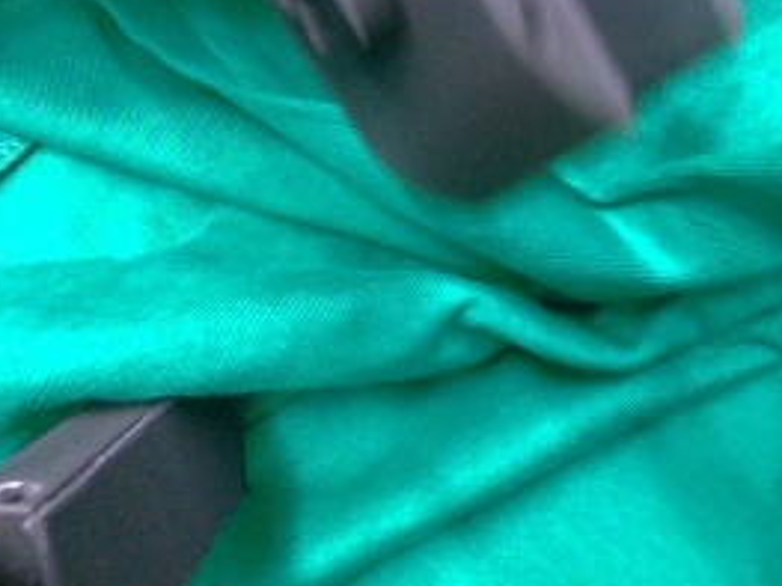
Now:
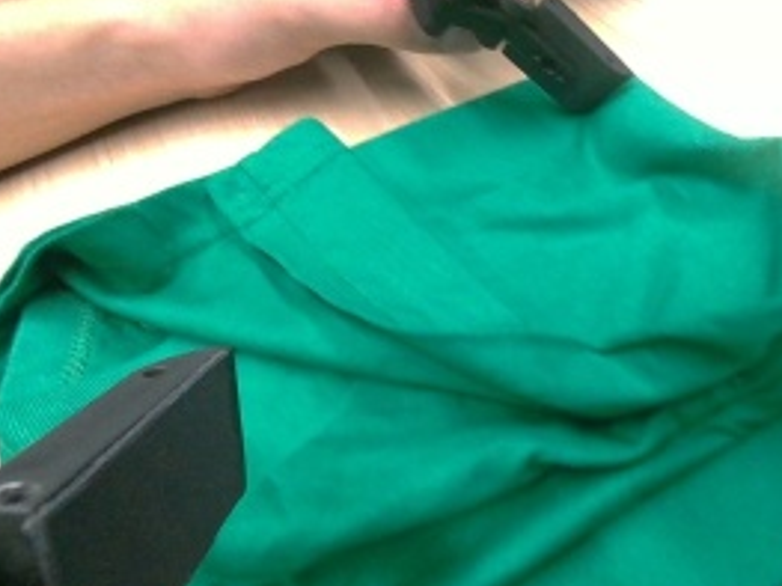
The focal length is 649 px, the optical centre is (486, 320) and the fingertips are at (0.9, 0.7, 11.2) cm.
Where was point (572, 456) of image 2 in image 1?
[529, 344]
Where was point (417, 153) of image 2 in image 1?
out of view
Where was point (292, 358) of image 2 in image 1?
[118, 162]
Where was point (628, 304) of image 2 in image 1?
[647, 132]
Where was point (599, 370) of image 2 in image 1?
[588, 224]
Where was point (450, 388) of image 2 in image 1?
[353, 232]
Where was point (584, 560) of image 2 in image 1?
[528, 512]
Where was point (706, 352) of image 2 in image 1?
[767, 215]
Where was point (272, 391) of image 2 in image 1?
[82, 210]
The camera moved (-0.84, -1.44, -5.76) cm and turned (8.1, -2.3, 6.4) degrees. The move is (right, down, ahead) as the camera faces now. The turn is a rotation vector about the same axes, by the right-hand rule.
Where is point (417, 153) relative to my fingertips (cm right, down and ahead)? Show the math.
Same point in image 1: out of view, so can't triangulate
Depth ≈ 21.7 cm
Right of the camera = (x − centre x) × depth / focal length = (417 − 486) × 21.7 / 649 = -2.3 cm
Down from the camera = (y − centre y) × depth / focal length = (153 − 320) × 21.7 / 649 = -5.6 cm
From the fingertips = (right, down, depth) − fingertips = (-2.3, -5.6, 21.7) − (0.9, 0.7, 11.2) = (-3.2, -6.3, 10.5) cm
Between the fingers? no
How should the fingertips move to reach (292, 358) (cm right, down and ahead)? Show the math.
Same point in image 1: (118, 162)
Lens distortion: small
With the camera's turn undone = (118, 162) rotated by (-8.1, 2.3, -6.4) degrees = (149, 297)
Shift in x = 149 − 292 = -143 px
Pixels from centre = 149 − 486 = -337 px
Depth = (focal length × move right − pixels from centre × move ahead) / shift = (649 × (-0.84) − (-337) × (-5.76)) / (-143) = (-545.16 − 1941.12) / (-143) = -2486.28 / (-143) = 17.4 cm
Right of the camera = (x − centre x) × depth / focal length = (292 − 486) × 17.4 / 649 = -5.2 cm
Down from the camera = (y − centre y) × depth / focal length = (358 − 320) × 17.4 / 649 = 1.0 cm
From the fingertips = (right, down, depth) − fingertips = (-5.2, 1.0, 17.4) − (0.9, 0.7, 11.2) = (-6.1, 0.3, 6.2) cm
Between the fingers? no
